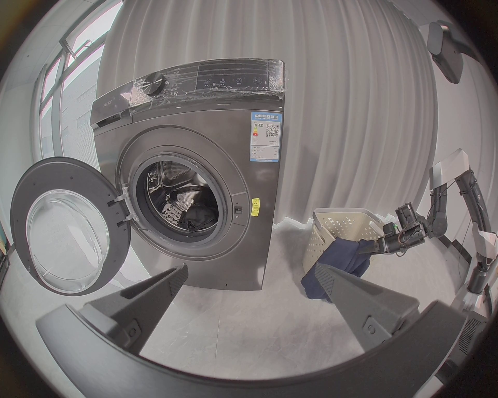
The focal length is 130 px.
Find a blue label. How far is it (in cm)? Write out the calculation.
Location: (266, 135)
Opposite edges: (250, 136), (280, 137)
Apparent size = sqrt((280 - 250)^2 + (137 - 136)^2) = 30 px
Physical size: about 6.5 cm
Distance from the camera = focal length * physical size / apparent size = 130 * 6.5 / 30 = 28.2 cm
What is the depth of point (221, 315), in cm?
45.6
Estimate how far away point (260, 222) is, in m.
0.377
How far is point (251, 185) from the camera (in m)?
0.329
